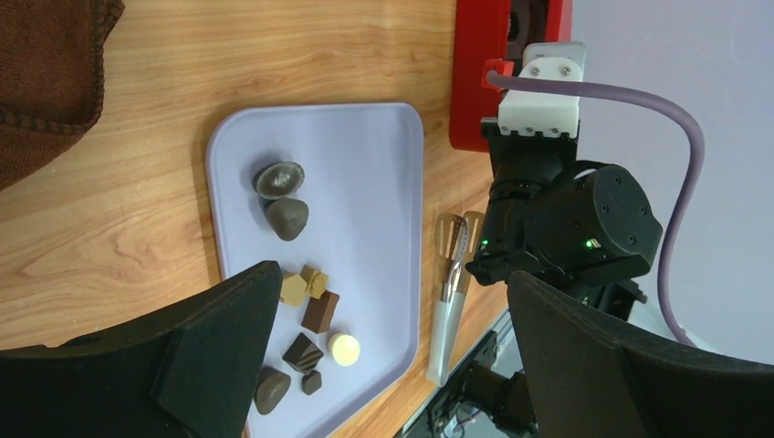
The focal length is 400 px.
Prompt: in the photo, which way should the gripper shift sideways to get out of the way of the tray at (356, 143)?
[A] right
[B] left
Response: [A]

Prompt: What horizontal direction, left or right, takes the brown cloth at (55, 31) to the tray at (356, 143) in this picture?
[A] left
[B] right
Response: [B]

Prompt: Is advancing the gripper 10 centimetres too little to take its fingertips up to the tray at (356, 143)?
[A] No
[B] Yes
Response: [B]

